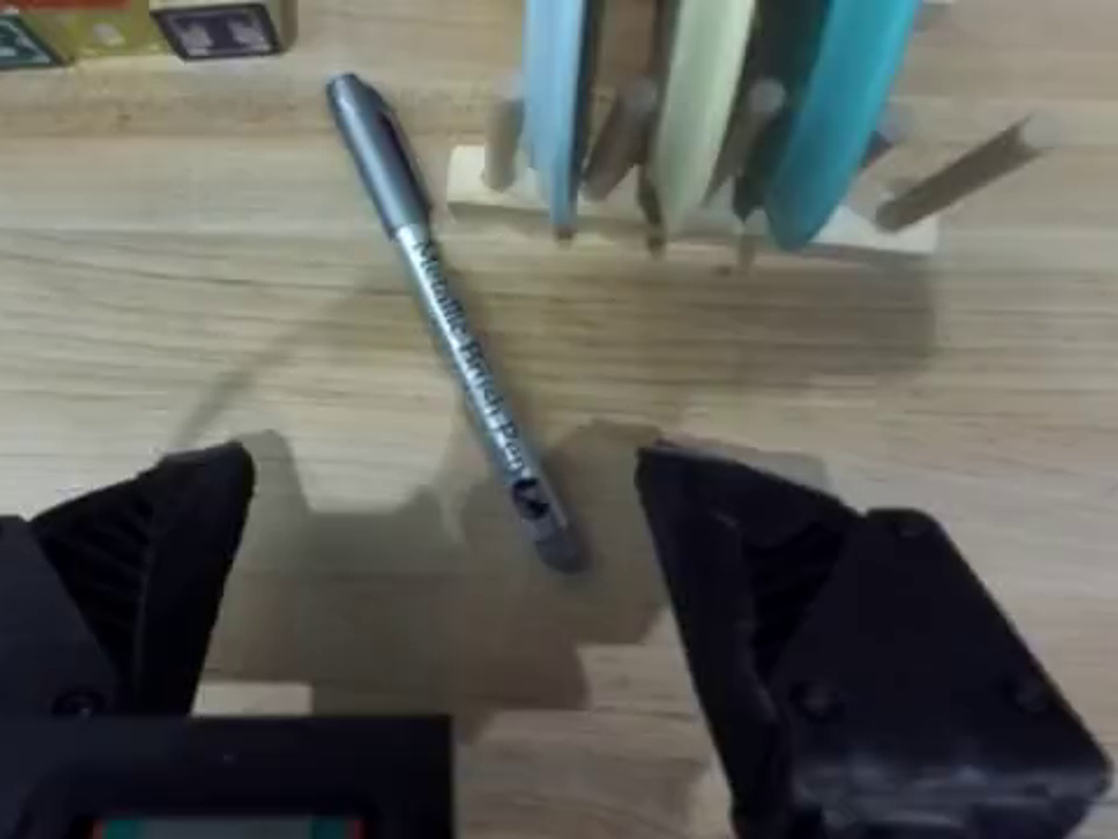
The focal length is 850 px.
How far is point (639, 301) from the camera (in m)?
0.234
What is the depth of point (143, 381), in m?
0.233
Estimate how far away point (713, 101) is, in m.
0.139
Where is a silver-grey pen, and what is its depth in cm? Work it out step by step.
Pixel: (373, 138)
Opposite edges: (345, 76), (572, 569)
Size in the image = sqrt((572 - 345)**2 + (569 - 76)**2) = 543 px
True size ~ 14.6 cm
Depth = focal length * true size / size in the image = 850 * 14.6 / 543 = 22.9 cm
